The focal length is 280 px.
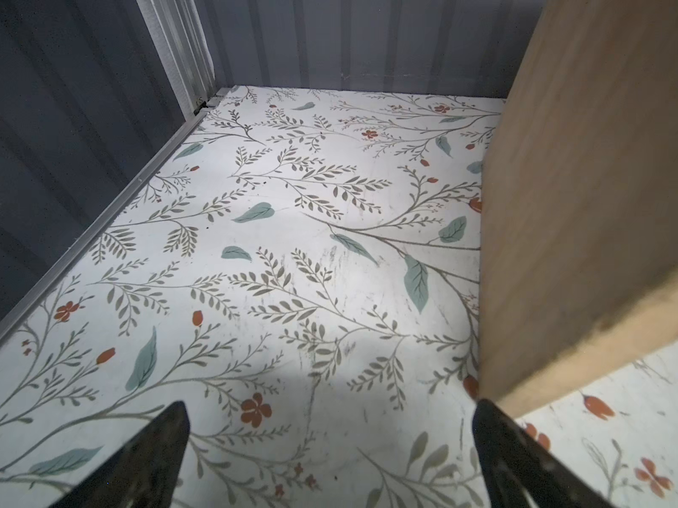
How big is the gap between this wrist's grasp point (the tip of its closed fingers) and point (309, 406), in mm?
51

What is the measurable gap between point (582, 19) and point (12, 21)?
36.5 centimetres

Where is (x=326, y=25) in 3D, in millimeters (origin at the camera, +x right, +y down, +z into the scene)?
(-16, -257, 342)

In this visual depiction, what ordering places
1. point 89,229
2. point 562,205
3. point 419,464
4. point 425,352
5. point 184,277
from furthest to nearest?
point 89,229 → point 184,277 → point 425,352 → point 419,464 → point 562,205

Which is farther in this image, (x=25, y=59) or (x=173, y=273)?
(x=25, y=59)

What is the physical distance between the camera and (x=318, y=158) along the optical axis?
26.5cm

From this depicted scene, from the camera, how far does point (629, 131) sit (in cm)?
7.8

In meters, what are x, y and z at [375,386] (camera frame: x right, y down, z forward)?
(0.018, 0.062, 0.144)

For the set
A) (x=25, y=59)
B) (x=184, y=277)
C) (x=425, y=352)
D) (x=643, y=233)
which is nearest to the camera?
(x=643, y=233)

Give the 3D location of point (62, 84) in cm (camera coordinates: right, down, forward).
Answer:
(-24.6, -14.1, 24.5)

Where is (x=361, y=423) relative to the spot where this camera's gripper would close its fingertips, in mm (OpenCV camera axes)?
(14, 24, 41)

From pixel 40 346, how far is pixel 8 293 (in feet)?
0.367

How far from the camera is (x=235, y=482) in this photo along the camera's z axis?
0.122 m

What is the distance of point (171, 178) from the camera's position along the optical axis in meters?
0.252

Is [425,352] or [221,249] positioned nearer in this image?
[425,352]

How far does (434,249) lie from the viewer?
0.194 metres

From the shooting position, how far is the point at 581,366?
88mm

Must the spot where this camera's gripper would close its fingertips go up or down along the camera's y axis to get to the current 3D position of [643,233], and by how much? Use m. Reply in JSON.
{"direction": "up", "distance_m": 0.055}

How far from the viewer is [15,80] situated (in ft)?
0.697

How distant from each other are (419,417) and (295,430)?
5.9 cm

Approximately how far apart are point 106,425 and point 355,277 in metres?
0.147

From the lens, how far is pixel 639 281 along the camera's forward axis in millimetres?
66

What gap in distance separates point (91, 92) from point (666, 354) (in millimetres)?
472

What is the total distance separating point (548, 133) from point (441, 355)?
0.109m

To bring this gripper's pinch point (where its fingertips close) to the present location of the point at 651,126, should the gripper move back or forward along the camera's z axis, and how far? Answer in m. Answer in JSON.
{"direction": "back", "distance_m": 0.023}

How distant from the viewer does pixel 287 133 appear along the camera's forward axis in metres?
0.293
